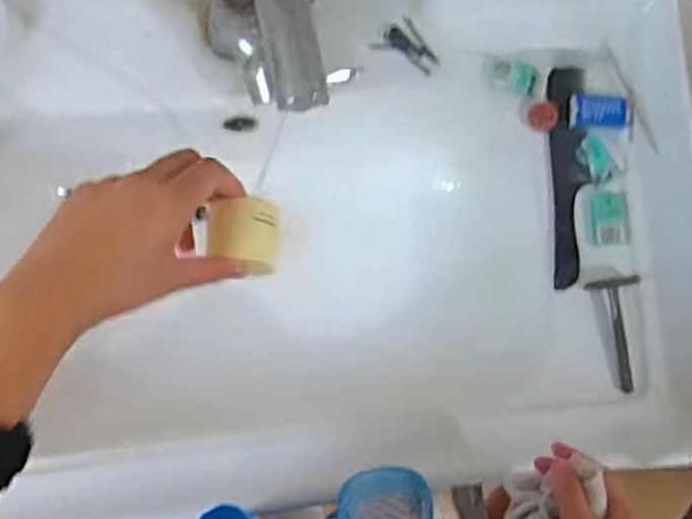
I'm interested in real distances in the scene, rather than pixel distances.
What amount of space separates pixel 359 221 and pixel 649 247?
0.266 metres

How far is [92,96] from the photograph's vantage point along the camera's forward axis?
2.084 feet

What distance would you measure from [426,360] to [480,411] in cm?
6.9

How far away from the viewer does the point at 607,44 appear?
27.60 inches

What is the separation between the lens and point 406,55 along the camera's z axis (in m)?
0.682

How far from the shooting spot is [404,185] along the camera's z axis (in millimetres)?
710

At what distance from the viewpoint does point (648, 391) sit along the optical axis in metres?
0.668

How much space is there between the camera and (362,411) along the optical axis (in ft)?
2.291

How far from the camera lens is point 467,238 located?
0.706 m

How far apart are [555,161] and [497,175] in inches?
2.09

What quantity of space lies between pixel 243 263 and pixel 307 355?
275mm

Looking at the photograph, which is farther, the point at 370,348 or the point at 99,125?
the point at 370,348

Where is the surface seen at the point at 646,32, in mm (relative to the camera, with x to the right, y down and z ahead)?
(270, -203, 693)

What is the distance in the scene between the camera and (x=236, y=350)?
710 millimetres

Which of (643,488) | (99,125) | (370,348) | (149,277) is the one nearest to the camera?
(149,277)

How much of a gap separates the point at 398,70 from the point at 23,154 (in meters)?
0.337

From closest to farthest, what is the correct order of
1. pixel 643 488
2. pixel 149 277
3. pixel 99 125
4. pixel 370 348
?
1. pixel 149 277
2. pixel 99 125
3. pixel 370 348
4. pixel 643 488

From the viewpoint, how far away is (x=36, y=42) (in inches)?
24.08

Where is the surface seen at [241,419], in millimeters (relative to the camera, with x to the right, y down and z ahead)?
(-102, 155, 701)

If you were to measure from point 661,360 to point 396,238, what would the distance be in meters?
0.264

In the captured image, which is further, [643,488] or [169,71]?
[643,488]

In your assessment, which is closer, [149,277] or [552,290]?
[149,277]

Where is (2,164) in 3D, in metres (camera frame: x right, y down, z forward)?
(-0.289, -0.079, 0.614)
